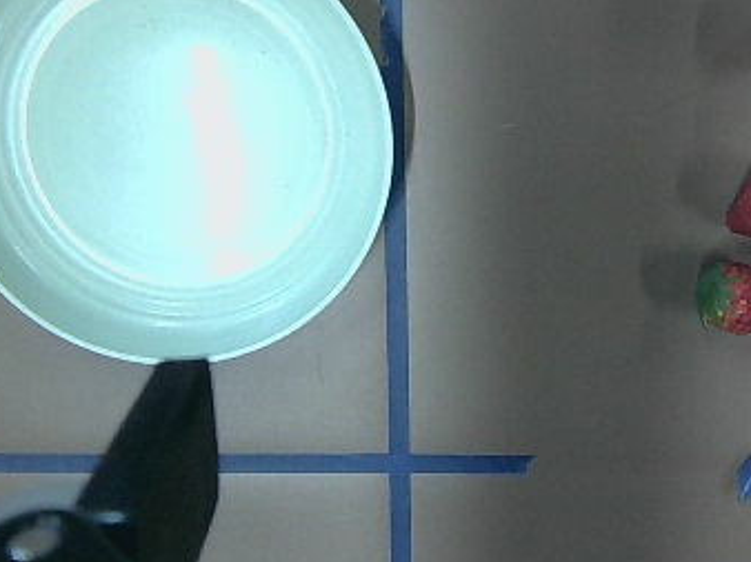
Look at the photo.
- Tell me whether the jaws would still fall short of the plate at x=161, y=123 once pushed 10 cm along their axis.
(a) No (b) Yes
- (b)
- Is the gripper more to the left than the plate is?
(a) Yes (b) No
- (b)
